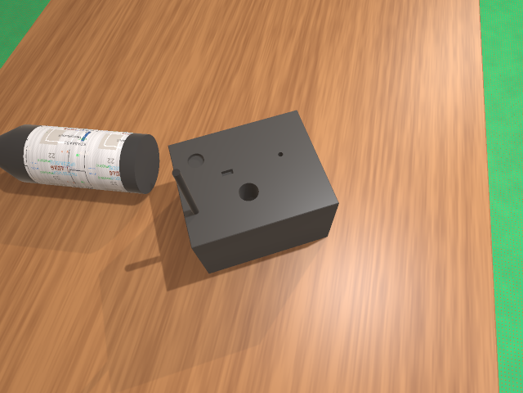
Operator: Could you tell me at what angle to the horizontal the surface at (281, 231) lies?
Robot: 90 deg.
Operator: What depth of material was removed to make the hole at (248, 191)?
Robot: 0.027 metres.
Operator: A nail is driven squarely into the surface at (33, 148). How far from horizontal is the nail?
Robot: 71 deg.
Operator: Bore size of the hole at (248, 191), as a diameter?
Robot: 0.017 metres.
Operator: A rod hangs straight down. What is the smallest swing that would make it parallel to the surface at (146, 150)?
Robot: 0 deg.
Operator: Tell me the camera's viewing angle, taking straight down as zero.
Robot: 27 deg.
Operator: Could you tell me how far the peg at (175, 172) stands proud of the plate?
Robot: 0.062 metres.
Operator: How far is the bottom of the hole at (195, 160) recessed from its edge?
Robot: 0.003 metres.
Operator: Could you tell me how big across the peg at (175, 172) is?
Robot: 0.005 metres.
